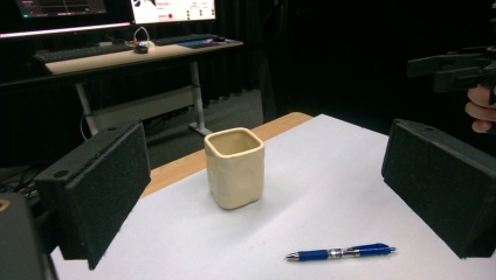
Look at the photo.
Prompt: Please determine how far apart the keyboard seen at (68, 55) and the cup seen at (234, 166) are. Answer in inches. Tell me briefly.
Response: approx 49.3 inches

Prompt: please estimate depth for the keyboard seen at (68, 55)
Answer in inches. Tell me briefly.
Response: Maybe 47.1 inches.

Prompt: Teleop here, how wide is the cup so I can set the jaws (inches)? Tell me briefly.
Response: About 3.5 inches.

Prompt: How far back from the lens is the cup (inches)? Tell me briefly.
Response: About 14.6 inches.

